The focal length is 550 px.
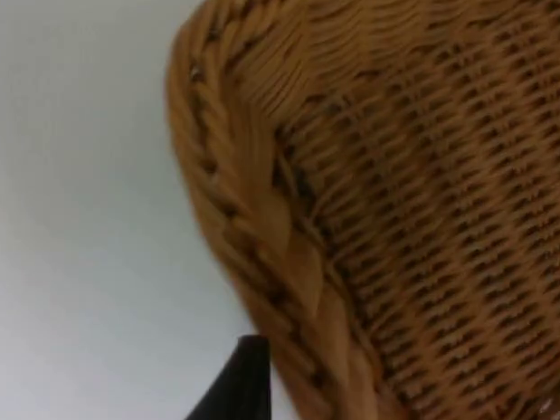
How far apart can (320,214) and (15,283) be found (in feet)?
0.35

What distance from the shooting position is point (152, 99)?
0.652 feet

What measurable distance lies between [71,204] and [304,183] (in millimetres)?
80

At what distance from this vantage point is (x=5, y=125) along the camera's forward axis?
189 mm

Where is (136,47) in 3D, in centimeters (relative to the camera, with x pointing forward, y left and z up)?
(20.0, 5.1, 5.8)

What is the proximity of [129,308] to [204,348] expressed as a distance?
0.03 metres

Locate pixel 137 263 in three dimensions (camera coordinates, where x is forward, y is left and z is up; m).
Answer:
(0.192, 0.049, -0.019)

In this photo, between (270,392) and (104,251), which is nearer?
(270,392)

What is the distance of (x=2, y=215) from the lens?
18.6 cm

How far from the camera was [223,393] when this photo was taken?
11.6cm

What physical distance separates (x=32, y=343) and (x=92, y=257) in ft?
0.11

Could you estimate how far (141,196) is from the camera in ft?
0.64

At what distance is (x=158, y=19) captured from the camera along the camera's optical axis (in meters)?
0.20

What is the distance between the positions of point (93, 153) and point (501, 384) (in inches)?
6.85

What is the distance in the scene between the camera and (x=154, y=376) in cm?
19.0

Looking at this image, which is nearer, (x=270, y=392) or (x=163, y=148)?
(x=270, y=392)

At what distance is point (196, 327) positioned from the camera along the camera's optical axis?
19.5cm

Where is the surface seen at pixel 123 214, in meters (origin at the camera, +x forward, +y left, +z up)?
(0.193, 0.054, -0.002)

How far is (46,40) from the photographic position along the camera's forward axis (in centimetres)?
19.4

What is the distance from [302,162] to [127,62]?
0.234ft
